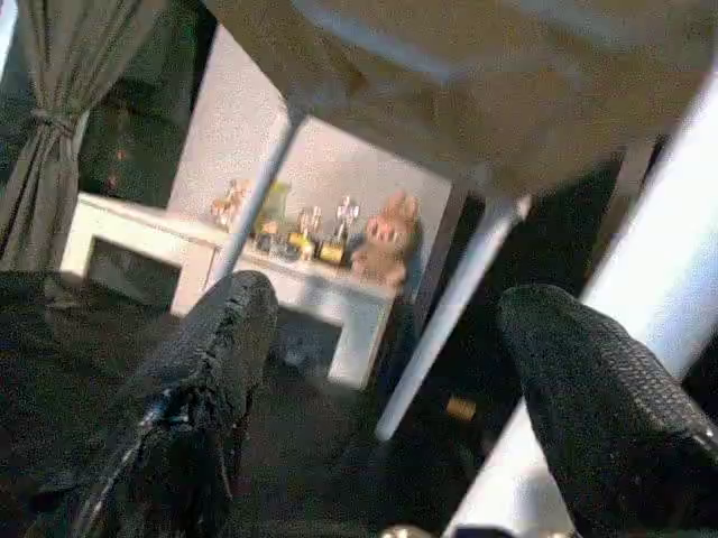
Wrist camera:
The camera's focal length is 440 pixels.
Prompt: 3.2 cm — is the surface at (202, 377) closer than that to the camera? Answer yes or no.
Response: no

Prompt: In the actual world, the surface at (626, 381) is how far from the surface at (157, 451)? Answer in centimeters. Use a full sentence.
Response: From the surface at (626, 381) to the surface at (157, 451) it is 6.9 cm.

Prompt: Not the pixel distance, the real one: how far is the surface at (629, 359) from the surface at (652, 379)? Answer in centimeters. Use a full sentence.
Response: Going straight from the surface at (629, 359) to the surface at (652, 379) covers 0.5 cm.

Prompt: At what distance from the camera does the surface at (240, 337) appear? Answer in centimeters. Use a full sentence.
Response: Measured from the camera, the surface at (240, 337) is 8.7 cm away.

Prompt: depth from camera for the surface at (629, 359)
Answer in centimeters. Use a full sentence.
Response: The range from the camera to the surface at (629, 359) is 6.9 cm.

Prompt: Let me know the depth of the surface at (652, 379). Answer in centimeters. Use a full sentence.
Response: In camera coordinates, the surface at (652, 379) has a depth of 6.5 cm.

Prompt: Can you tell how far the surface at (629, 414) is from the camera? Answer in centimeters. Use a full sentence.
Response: Judging by eye, the surface at (629, 414) is 6.3 cm from the camera.

